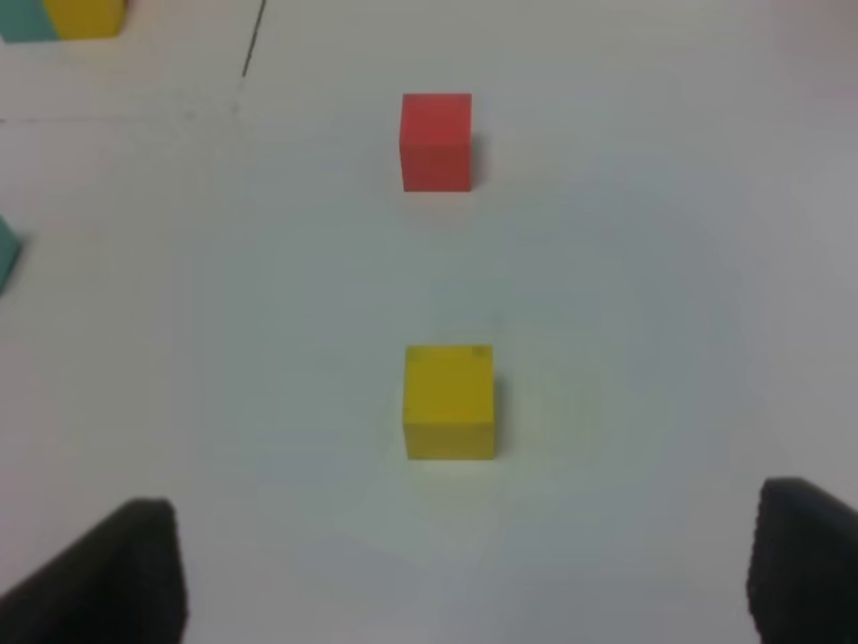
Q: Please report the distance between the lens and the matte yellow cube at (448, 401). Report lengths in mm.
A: The matte yellow cube at (448, 401) sits about 353 mm away.
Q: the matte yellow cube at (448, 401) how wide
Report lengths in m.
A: I'd estimate 0.039 m.
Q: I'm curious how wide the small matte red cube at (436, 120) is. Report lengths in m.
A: I'd say 0.039 m.
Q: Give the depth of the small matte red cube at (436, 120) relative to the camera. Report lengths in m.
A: The small matte red cube at (436, 120) sits about 0.456 m away.
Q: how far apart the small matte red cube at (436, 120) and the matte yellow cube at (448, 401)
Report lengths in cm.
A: Roughly 18.0 cm in a straight line.
